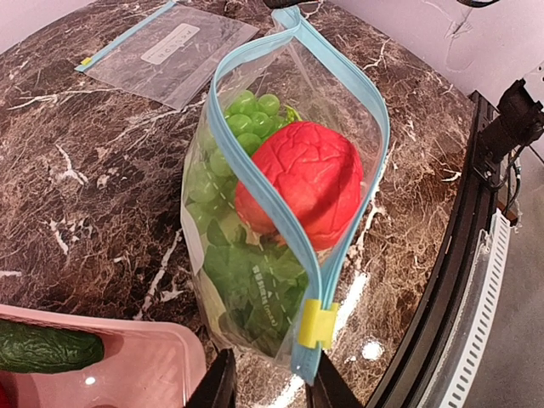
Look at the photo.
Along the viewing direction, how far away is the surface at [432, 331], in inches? Roughly 10.1 inches.
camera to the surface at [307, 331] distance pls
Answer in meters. Close to 0.078 meters.
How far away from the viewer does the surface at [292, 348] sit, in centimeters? Estimated at 8.3 centimeters.
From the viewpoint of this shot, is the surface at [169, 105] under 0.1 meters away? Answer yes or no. no
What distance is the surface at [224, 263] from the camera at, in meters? That's 0.133 meters.
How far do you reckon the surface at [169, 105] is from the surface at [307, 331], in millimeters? ~302 millimeters
